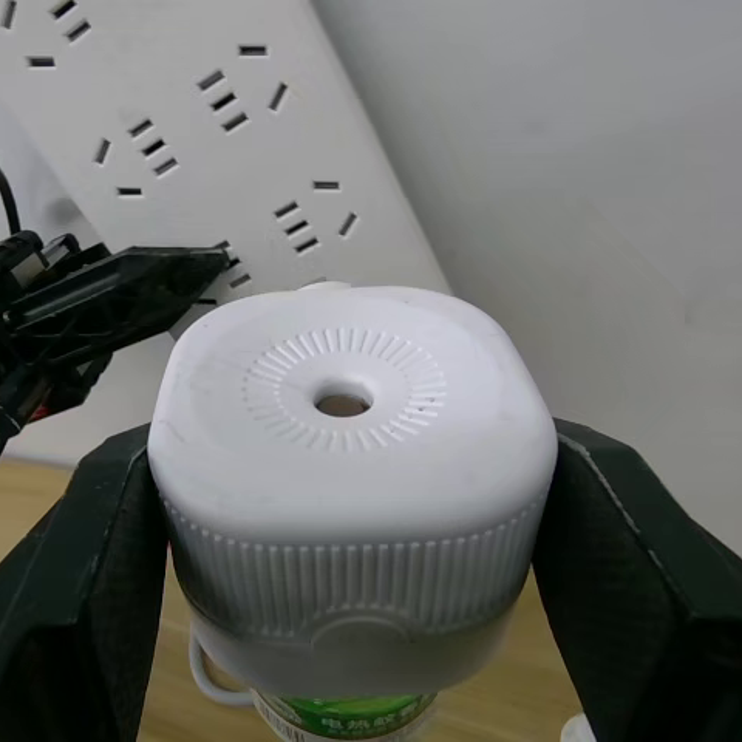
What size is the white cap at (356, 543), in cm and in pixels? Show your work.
Real size ≈ 6.5 cm
Endpoints: (346, 288), (362, 694)
Size in pixels = √((362 - 346)² + (694 - 288)²) = 406 px
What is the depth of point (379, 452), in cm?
7.5
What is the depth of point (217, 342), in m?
0.099
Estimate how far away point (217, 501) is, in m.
0.071
